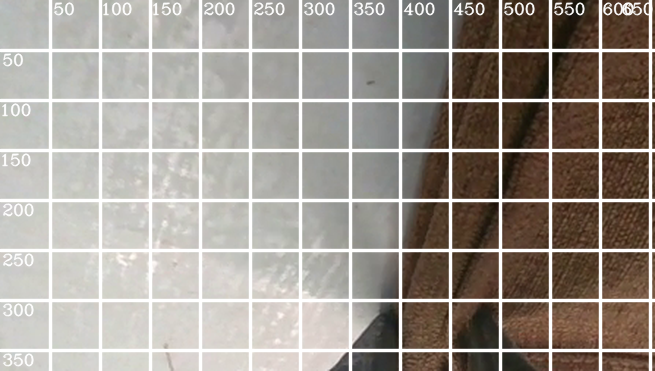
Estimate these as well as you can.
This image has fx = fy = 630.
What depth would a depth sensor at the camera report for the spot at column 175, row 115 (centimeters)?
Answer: 11.1 cm.
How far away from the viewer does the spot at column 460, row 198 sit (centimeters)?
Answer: 11.2 cm.
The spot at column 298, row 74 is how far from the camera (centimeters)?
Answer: 10.5 cm.
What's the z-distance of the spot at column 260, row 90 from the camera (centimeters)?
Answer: 10.7 cm.
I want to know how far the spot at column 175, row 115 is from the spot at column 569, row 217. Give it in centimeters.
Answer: 7.4 cm.
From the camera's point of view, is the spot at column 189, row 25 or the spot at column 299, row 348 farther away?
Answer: The spot at column 299, row 348.
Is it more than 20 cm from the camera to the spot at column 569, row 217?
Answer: Nope.
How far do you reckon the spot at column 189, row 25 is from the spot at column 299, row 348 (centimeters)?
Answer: 8.4 cm.
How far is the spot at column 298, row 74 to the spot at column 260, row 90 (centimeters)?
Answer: 0.7 cm.
